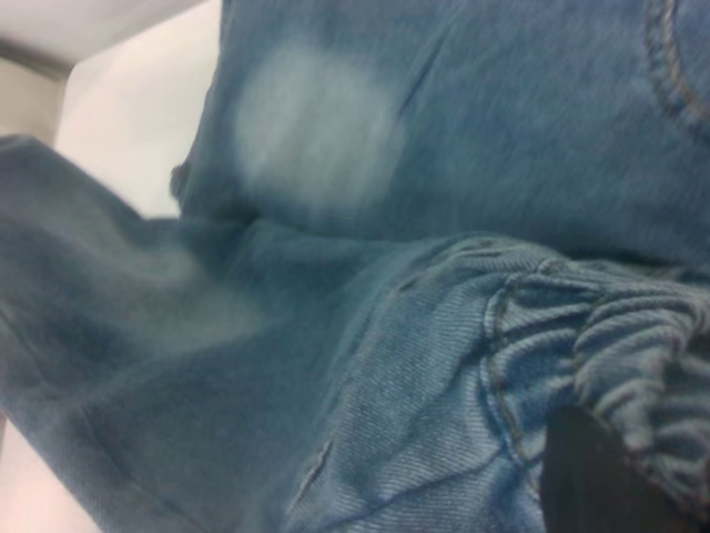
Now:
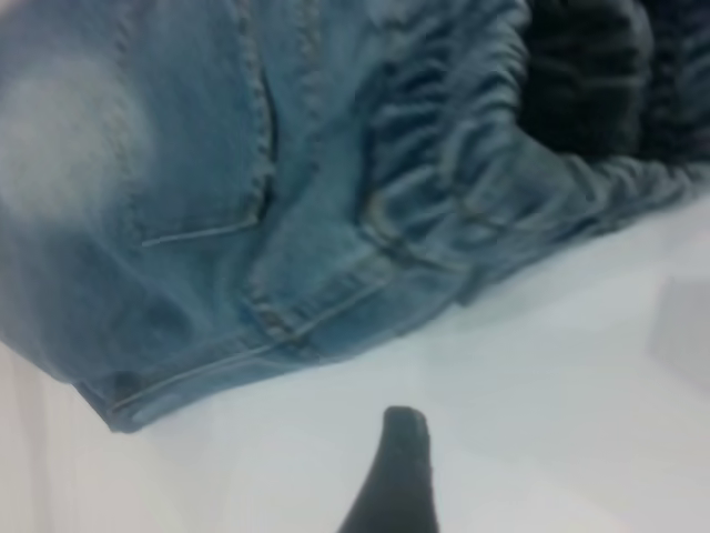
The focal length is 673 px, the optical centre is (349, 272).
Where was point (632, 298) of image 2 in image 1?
out of view
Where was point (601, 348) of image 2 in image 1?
out of view
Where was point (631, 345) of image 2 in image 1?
out of view
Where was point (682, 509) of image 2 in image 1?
out of view
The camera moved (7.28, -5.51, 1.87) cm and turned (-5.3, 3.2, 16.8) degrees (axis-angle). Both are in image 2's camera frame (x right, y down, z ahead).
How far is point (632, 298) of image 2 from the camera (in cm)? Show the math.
Match in image 1: out of view, so can't triangulate
Depth ≈ 20.9 cm
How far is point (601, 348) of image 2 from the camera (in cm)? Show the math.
Match in image 1: out of view, so can't triangulate
Depth ≈ 21.6 cm
